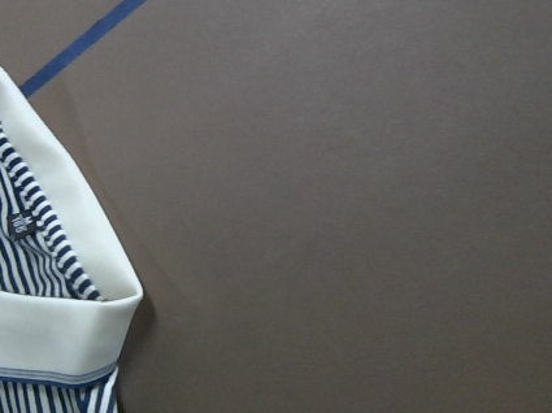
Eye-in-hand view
Is the spot at pixel [405, 116] more than 53 centimeters from where the picture was taken? (yes/no)
Answer:
no
Calculate the distance from the spot at pixel [405, 116] to the spot at pixel [131, 18]. Report lengths in cm. Number only.
Answer:
15.4
the spot at pixel [530, 325] vs the spot at pixel [285, 33], which is further away
Answer:
spot at pixel [285, 33]
